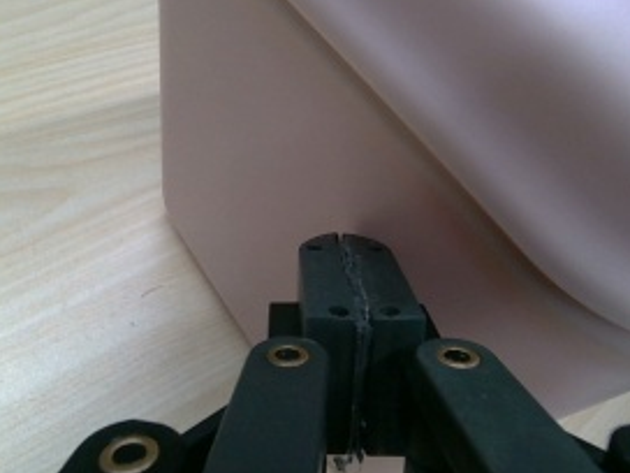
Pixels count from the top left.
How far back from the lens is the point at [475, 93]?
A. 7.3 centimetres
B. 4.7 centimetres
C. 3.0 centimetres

A

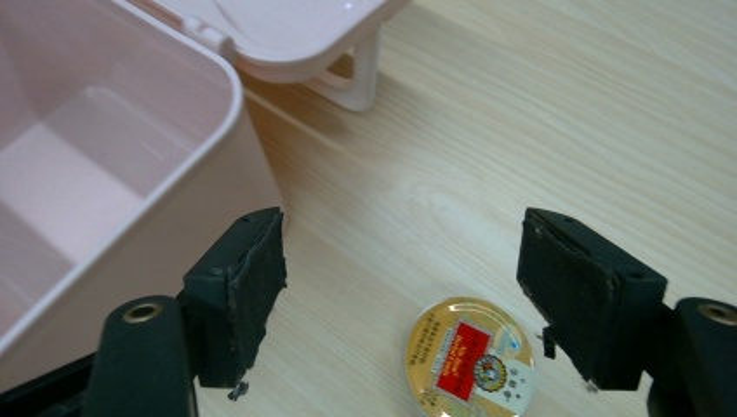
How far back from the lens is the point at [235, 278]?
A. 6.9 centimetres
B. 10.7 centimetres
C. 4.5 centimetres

A

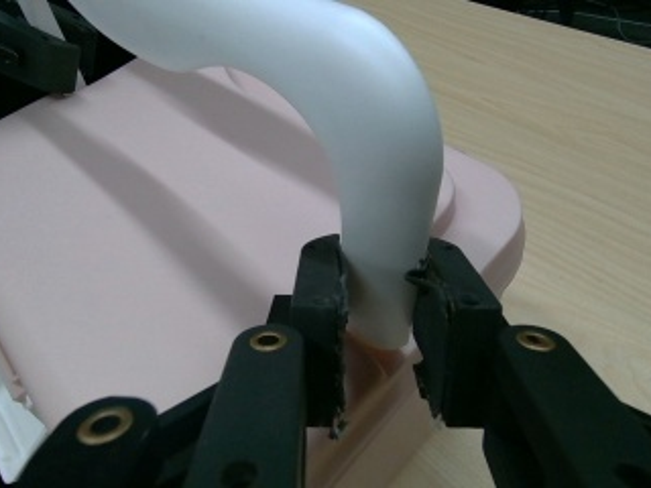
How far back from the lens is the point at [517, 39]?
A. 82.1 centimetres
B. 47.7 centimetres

B

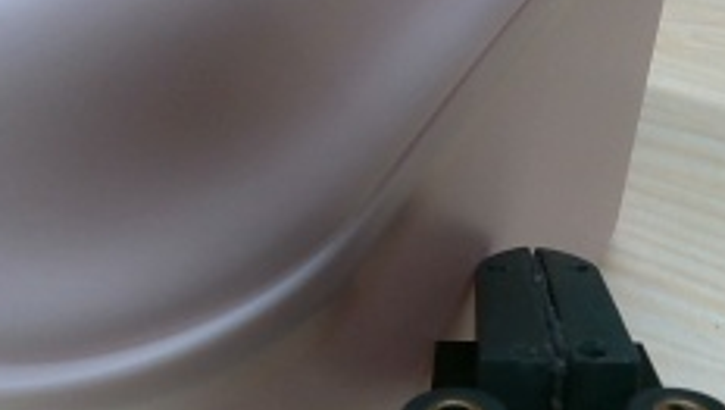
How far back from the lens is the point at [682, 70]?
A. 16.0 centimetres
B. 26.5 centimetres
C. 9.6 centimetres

B

